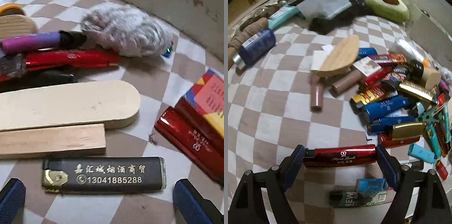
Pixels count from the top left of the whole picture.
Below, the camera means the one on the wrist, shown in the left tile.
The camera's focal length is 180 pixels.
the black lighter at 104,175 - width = 2.3 cm.
